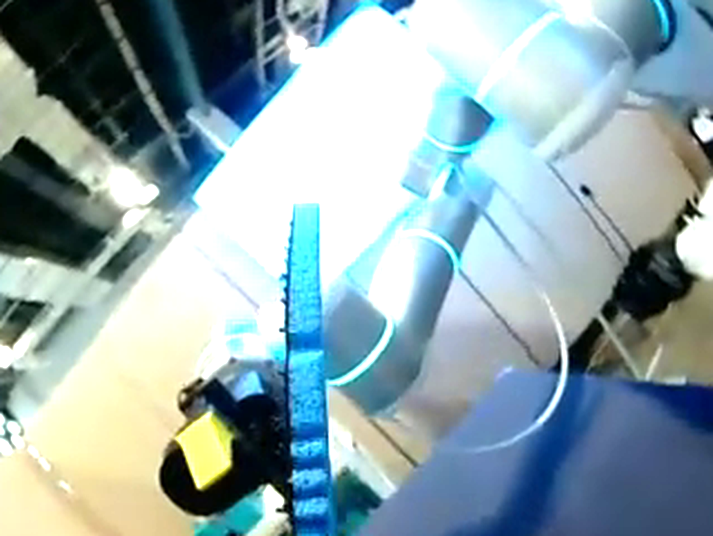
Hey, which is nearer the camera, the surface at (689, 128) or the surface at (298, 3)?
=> The surface at (689, 128).
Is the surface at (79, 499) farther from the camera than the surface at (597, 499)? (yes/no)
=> Yes.
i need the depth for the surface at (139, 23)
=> 4.00 m.
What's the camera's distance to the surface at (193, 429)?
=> 0.23 m.
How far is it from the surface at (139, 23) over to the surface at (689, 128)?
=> 4.70 m.
